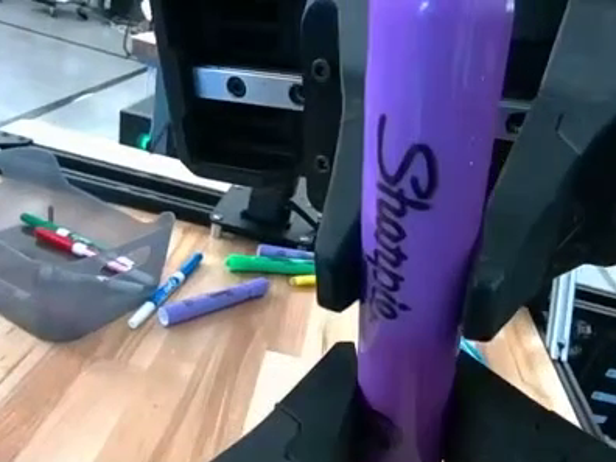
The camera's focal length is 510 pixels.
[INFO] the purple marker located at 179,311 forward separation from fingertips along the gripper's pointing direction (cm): 32.9
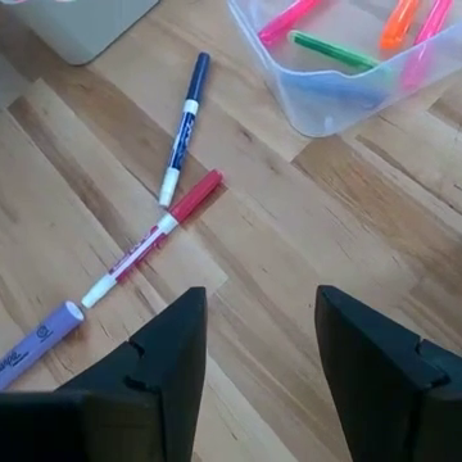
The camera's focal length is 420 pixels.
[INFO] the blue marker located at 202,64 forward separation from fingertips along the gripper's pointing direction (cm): 27.1
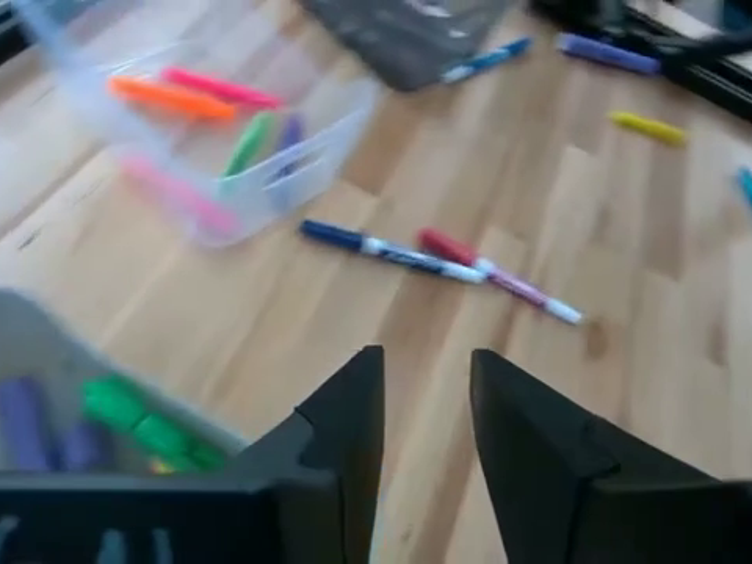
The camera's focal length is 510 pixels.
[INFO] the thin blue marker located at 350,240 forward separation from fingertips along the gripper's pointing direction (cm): 24.7
